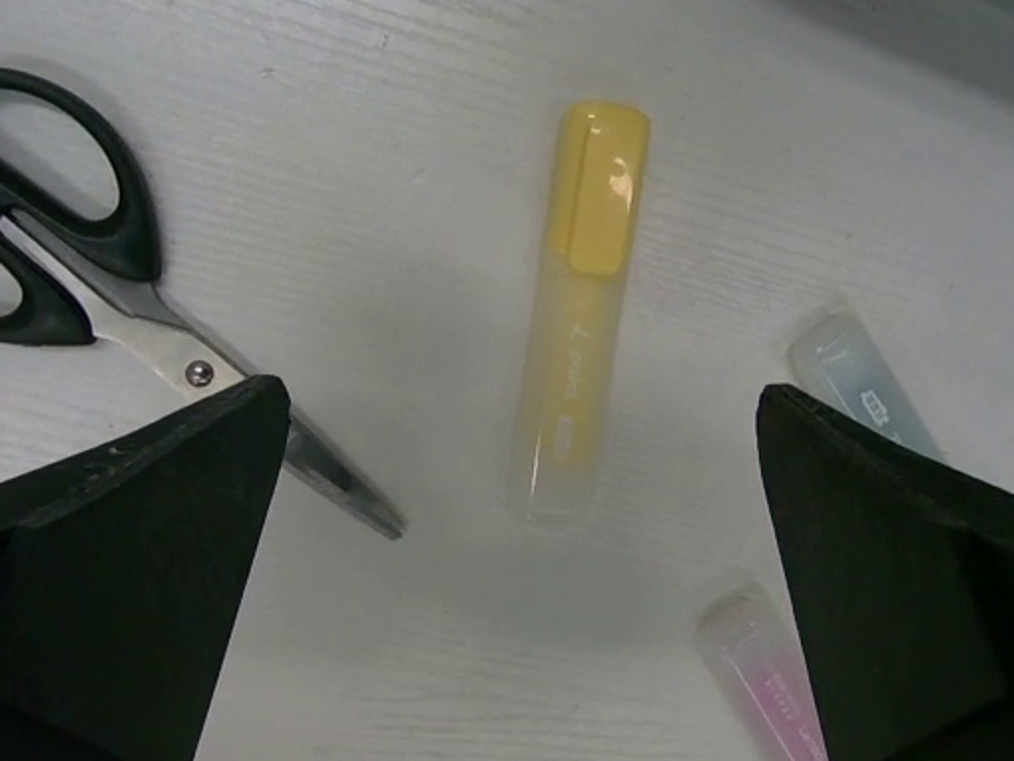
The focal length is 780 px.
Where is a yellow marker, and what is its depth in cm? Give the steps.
Location: (604, 136)
Edges: (545, 516), (610, 103)
Size in the image = √((610 - 545)² + (516 - 103)²) = 418 px
True size ≈ 11.9 cm
Depth = focal length × true size / size in the image = 780 × 11.9 / 418 = 22.2 cm
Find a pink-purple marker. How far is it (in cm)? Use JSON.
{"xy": [750, 652], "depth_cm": 24.5}
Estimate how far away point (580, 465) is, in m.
0.228
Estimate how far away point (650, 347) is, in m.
0.227
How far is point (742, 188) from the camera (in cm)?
22.5
